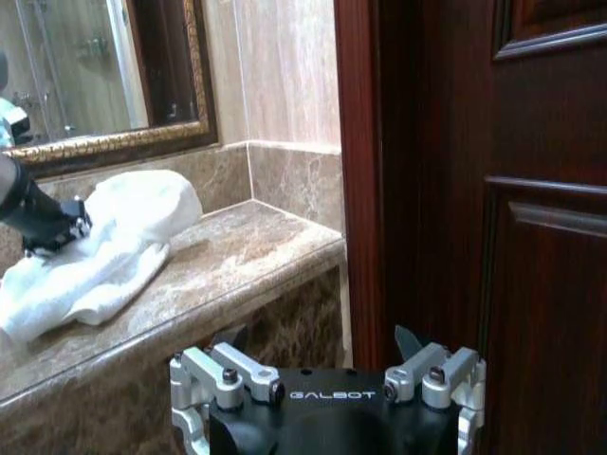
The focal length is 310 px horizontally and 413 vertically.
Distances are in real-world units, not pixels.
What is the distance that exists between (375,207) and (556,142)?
244 mm

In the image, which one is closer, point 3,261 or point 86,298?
point 86,298

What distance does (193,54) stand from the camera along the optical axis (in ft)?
2.309

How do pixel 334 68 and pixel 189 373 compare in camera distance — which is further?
pixel 334 68

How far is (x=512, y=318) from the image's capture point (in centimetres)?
47.2

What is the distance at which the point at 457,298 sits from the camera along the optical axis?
53.7cm

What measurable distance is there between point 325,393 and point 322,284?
0.462 meters

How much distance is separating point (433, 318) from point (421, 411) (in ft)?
1.673

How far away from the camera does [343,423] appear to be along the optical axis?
110mm

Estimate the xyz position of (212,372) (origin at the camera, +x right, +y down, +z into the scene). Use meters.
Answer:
(-0.038, 0.043, 0.126)

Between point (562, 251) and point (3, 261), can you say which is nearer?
point (562, 251)

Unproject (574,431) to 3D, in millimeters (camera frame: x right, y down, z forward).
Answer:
(387, 218, 441)

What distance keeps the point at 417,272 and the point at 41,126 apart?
0.742 meters

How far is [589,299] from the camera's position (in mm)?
394

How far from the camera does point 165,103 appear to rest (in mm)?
695

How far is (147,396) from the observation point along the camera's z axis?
1.347 ft

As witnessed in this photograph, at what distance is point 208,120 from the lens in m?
0.745

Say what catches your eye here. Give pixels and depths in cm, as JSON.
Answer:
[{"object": "towel", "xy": [113, 238], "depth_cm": 46.4}]
